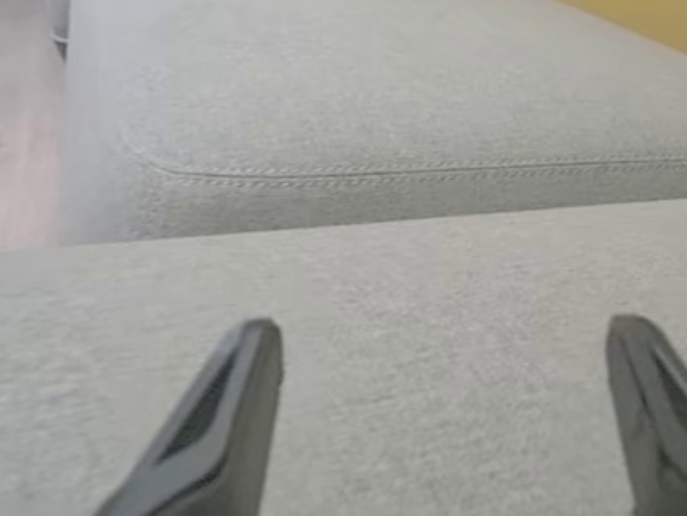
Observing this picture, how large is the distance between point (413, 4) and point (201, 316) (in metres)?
0.568

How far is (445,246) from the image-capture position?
276 millimetres

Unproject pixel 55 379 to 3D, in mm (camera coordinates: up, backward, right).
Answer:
(-28, -198, -65)

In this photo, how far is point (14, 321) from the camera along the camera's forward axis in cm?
22.5

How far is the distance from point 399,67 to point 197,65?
0.134 m

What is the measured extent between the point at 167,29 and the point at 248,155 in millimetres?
236

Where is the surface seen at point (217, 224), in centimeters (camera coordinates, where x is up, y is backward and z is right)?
(1.7, -45.6, -6.6)

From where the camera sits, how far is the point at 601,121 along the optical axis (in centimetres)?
53.9

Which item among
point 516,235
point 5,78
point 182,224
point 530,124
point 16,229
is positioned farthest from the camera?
point 5,78

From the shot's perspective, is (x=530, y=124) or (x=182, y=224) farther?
(x=530, y=124)

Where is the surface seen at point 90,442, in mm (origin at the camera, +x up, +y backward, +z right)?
(-38, -175, -51)

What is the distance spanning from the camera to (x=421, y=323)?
0.737ft

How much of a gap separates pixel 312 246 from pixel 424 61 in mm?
341

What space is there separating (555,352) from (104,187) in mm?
349

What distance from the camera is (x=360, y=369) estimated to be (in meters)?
0.202

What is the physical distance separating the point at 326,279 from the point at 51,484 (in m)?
0.107

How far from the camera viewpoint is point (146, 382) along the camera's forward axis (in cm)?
19.6

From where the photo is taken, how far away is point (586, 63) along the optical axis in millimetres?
622

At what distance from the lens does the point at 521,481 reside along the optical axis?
0.163 metres

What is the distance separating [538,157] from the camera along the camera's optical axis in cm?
50.7

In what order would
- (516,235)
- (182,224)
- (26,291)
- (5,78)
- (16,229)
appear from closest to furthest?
(26,291)
(516,235)
(182,224)
(16,229)
(5,78)

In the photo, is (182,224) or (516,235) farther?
(182,224)

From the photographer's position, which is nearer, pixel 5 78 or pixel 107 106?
pixel 107 106
